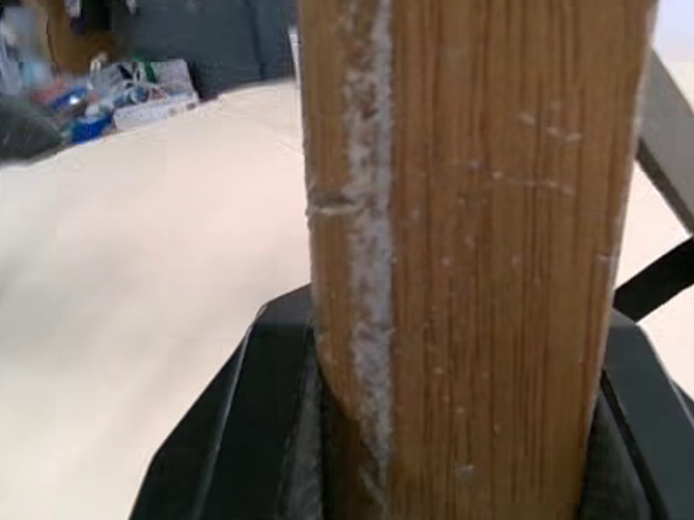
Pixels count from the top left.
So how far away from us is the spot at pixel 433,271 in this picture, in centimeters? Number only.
6.1

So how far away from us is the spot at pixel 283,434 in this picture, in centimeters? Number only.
6.0

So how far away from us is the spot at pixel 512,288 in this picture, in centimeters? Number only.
6.2

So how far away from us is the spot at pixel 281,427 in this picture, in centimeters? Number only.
6.1

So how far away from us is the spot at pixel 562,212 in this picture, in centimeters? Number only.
6.0

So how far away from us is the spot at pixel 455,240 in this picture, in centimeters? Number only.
6.1

